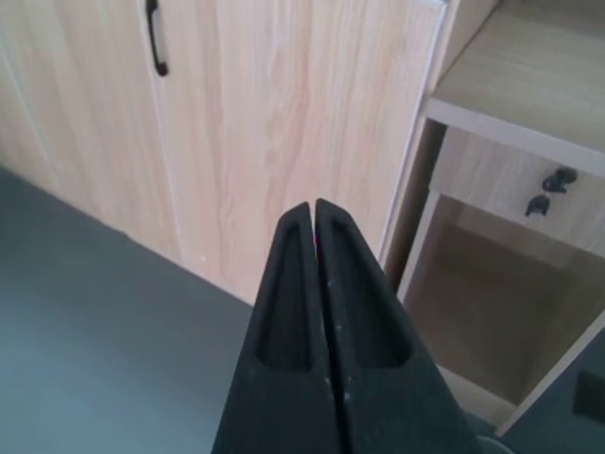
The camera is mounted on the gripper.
What depth would a depth sensor at the camera report for the spot at (x=197, y=186) in meters?
Answer:
0.83 m
At what distance from the camera does the spot at (x=25, y=228) appear in meters?
Answer:
1.07 m
At what distance from the camera does the spot at (x=239, y=42) appear in meters?
Answer:
0.62 m
how far the spot at (x=25, y=228) from the spot at (x=120, y=336)
Answer in meters.
Answer:
0.36 m
Camera distance of the spot at (x=290, y=8) in meters?
Answer:
0.57 m
If you measured from the camera, would the spot at (x=459, y=300) or the spot at (x=426, y=163) be closer?
Answer:
the spot at (x=426, y=163)
What's the range from the camera to the spot at (x=120, y=336) in meters?
Answer:
0.93 m
